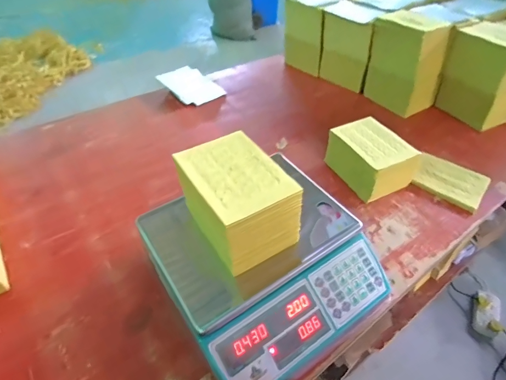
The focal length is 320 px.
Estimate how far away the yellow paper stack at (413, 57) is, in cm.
94.4
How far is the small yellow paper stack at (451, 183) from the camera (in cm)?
74.0
